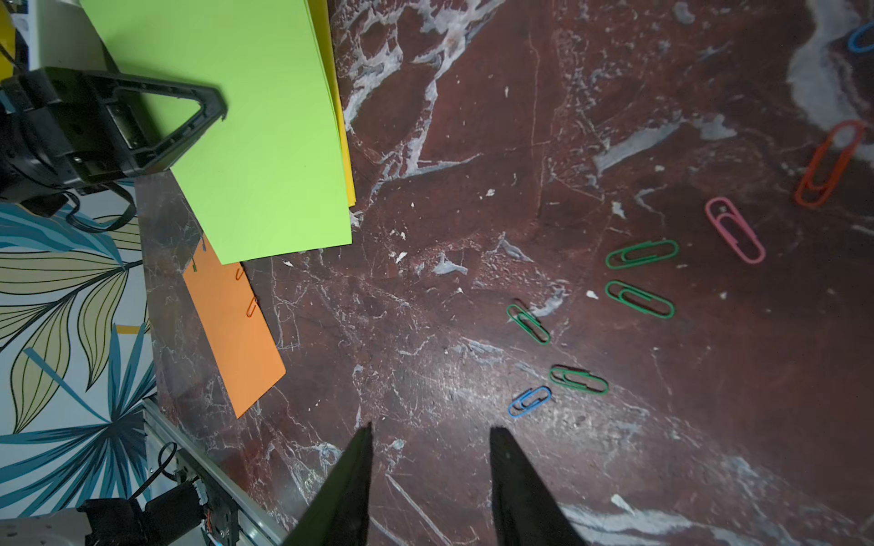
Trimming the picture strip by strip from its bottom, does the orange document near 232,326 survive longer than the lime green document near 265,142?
no
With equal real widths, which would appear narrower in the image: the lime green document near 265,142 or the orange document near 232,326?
the orange document
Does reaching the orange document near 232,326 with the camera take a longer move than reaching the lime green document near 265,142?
yes
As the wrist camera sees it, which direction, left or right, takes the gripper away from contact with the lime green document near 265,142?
right
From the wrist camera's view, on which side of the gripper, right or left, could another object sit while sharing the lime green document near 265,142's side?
left
